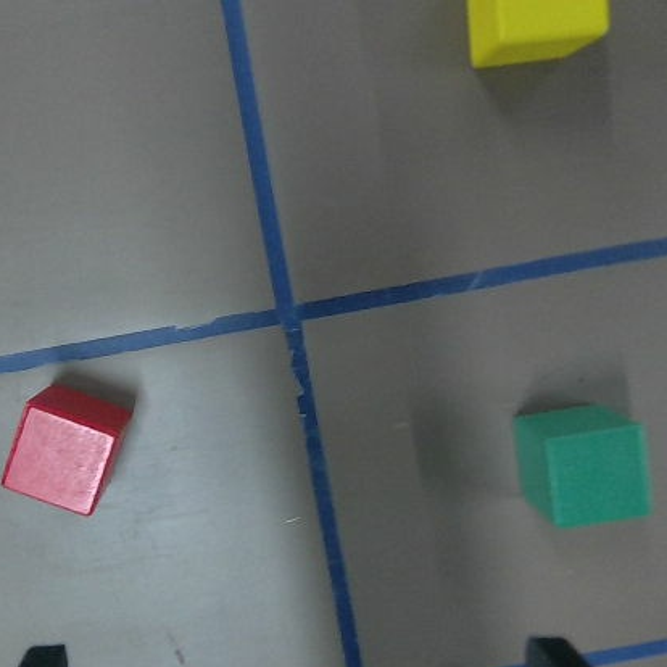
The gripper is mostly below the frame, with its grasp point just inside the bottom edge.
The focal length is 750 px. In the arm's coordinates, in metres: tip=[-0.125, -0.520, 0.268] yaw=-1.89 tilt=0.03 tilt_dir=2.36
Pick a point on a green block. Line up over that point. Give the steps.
Green block: pixel (585, 474)
Spot straight below the gripper: (264, 425)
Gap right in the image ≈ 0.159 m
Gap up in the image ≈ -0.017 m
Image right, in the arm's axes = (cos(yaw), sin(yaw)) = (cos(-1.89), sin(-1.89)) = (-0.314, -0.949)
Image up, in the arm's axes = (-sin(yaw), cos(yaw)) = (0.949, -0.314)
Move = gap right × image right + gap up × image up = 0.159 × (-0.314, -0.949) + (-0.017) × (0.949, -0.314) = (-0.066, -0.146) m
Target = tip + move = (-0.125, -0.520) + (-0.066, -0.146) = (-0.191, -0.666) m
Distance to move = √((-0.066)² + (-0.146)²) = 0.160 m
Lined up before moving (within 0.02 m)? 0.160 ≥ 0.02, so no
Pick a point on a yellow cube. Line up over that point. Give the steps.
Yellow cube: pixel (509, 31)
Spot straight below the gripper: (264, 425)
Gap right in the image ≈ 0.113 m
Gap up in the image ≈ 0.192 m
Image right, in the arm's axes = (cos(yaw), sin(yaw)) = (cos(-1.89), sin(-1.89)) = (-0.314, -0.949)
Image up, in the arm's axes = (-sin(yaw), cos(yaw)) = (0.949, -0.314)
Move = gap right × image right + gap up × image up = 0.113 × (-0.314, -0.949) + 0.192 × (0.949, -0.314) = (0.147, -0.168) m
Target = tip + move = (-0.125, -0.520) + (0.147, -0.168) = (0.022, -0.688) m
Distance to move = √(0.147² + (-0.168)²) = 0.223 m
Lined up before moving (within 0.02 m)? 0.223 ≥ 0.02, so no
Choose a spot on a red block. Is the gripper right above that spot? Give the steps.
Red block: pixel (70, 430)
Spot straight below the gripper: (264, 425)
Gap right in the image ≈ -0.099 m
Gap up in the image ≈ 0.008 m
Image right, in the arm's axes = (cos(yaw), sin(yaw)) = (cos(-1.89), sin(-1.89)) = (-0.314, -0.949)
Image up, in the arm's axes = (-sin(yaw), cos(yaw)) = (0.949, -0.314)
Move = gap right × image right + gap up × image up = -0.099 × (-0.314, -0.949) + 0.008 × (0.949, -0.314) = (0.039, 0.091) m
Target = tip + move = (-0.125, -0.520) + (0.039, 0.091) = (-0.086, -0.429) m
Distance to move = √(0.039² + 0.091²) = 0.099 m
Lined up (within 0.02 m)? 0.099 ≥ 0.02, so no
